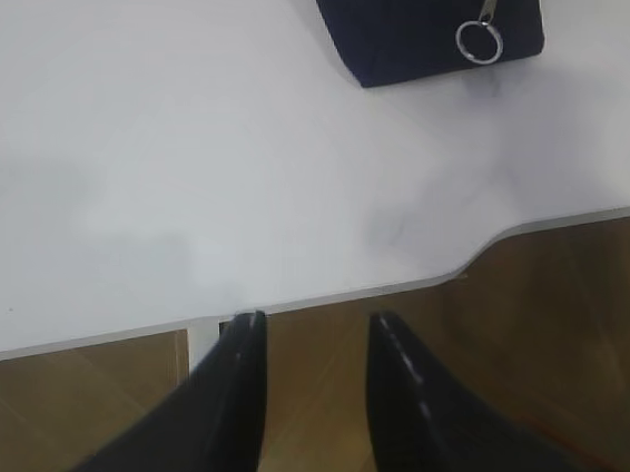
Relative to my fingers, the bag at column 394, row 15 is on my right.
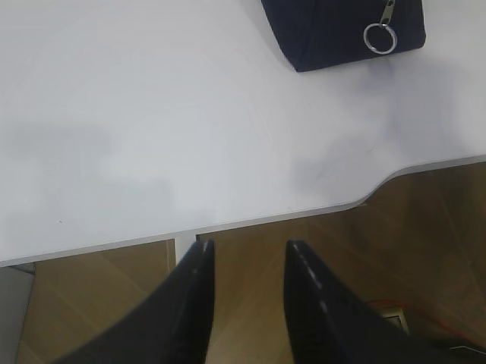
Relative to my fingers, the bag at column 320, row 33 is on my right.
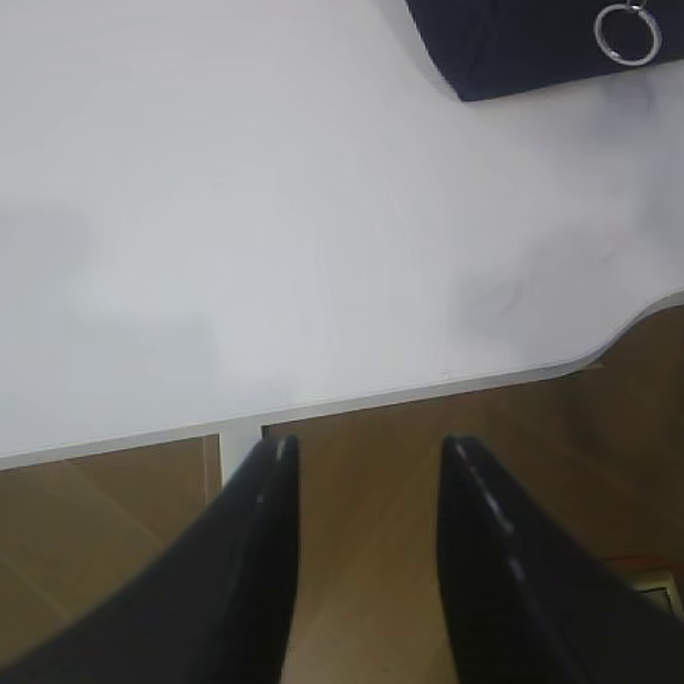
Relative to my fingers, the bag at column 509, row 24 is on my right.
